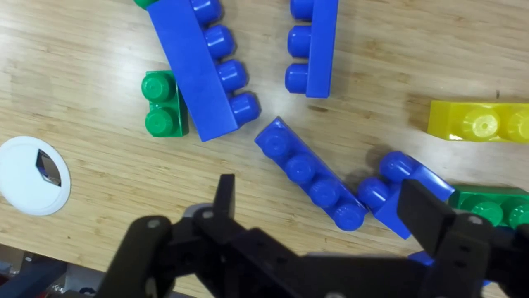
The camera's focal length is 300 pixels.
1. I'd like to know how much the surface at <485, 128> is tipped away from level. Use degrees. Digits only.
7
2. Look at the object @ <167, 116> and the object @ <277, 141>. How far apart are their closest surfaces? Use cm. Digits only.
7
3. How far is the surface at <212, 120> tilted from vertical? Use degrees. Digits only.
89
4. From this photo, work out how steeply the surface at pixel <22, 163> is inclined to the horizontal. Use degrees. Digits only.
0
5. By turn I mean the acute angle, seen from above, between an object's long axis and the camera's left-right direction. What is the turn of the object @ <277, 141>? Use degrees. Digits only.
45
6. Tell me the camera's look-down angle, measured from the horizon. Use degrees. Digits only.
77
